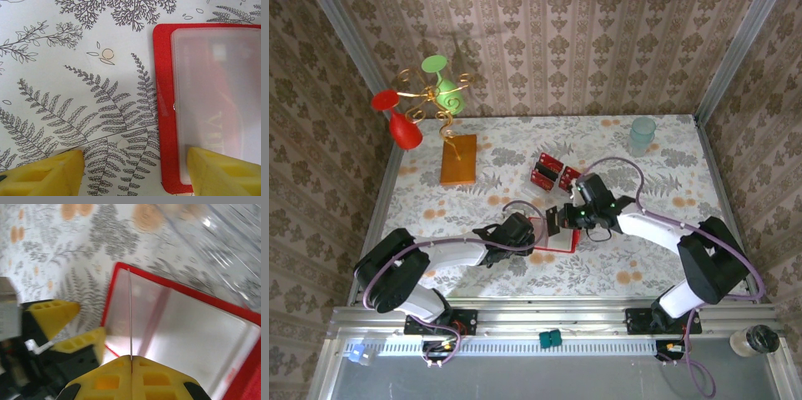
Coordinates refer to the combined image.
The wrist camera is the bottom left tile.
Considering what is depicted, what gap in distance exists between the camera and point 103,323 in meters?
0.214

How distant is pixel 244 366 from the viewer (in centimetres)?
12.3

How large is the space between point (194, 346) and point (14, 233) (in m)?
0.441

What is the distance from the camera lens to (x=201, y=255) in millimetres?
140

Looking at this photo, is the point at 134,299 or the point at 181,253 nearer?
the point at 181,253

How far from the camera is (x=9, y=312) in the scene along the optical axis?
12.3 centimetres

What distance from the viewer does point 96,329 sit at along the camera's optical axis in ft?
0.622

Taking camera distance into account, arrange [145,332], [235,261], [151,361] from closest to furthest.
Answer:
1. [151,361]
2. [235,261]
3. [145,332]

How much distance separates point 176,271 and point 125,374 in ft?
0.369

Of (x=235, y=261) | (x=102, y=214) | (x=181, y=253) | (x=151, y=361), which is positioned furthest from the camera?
(x=102, y=214)

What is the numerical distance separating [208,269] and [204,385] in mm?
98

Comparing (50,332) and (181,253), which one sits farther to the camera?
(50,332)

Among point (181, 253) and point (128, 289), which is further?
point (128, 289)

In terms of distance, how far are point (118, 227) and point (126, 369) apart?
0.166 metres

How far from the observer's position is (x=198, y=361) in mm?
142

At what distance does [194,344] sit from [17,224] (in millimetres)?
429

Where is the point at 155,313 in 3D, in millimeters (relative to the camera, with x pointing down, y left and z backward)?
(11, -25, -162)

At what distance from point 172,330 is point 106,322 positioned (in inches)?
3.53

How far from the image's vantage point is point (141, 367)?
2.99 inches

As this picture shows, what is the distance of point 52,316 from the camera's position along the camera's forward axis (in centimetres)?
21.7

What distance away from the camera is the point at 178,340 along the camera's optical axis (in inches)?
5.92

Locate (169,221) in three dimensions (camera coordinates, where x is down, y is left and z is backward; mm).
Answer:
(-75, -37, -155)

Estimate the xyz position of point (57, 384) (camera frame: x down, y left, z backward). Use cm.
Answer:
(7.9, 7.0, -15.7)
